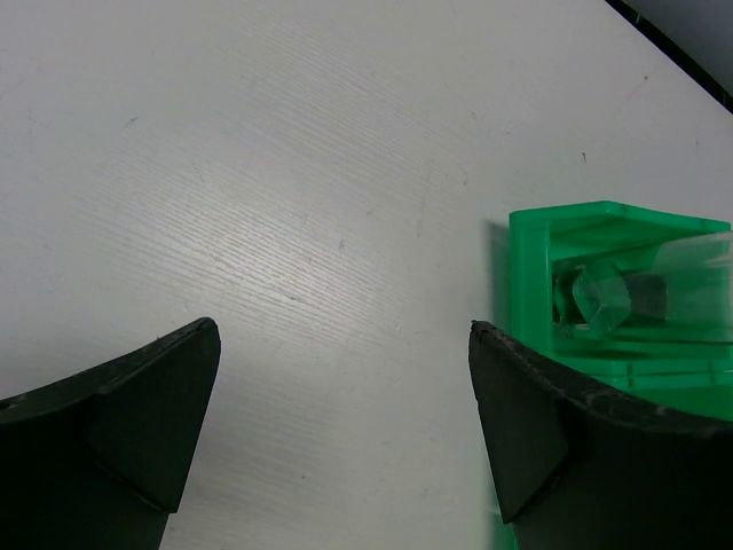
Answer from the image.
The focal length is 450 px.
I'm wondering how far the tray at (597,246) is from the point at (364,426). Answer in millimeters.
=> around 255 mm
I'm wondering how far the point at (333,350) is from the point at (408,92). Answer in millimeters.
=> around 208 mm
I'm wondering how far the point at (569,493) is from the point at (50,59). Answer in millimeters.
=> around 332 mm
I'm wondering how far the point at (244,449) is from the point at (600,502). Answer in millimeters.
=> around 254 mm
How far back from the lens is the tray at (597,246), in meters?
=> around 0.391 m
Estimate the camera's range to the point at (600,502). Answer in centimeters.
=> around 6.8 cm
